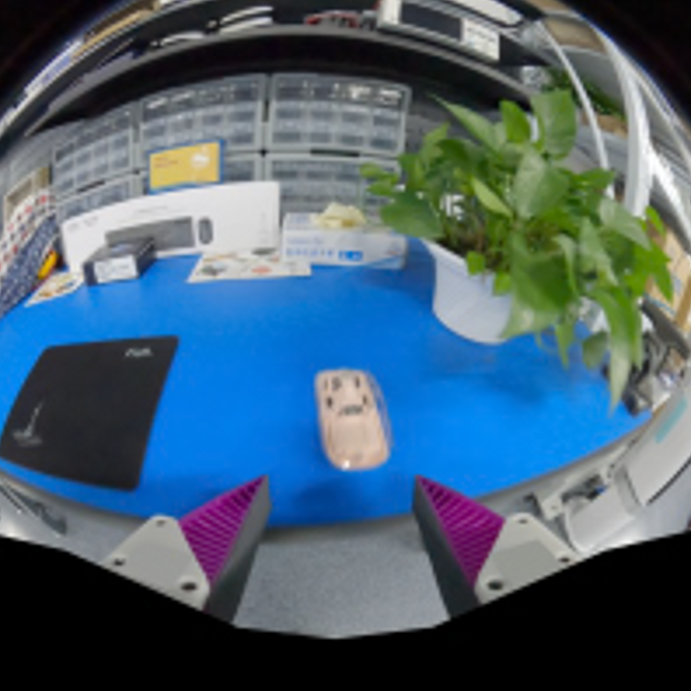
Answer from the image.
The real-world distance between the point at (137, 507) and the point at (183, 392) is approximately 13.0 cm.
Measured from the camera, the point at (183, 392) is 27.2 cm away.
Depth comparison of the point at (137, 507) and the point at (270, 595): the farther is the point at (270, 595).
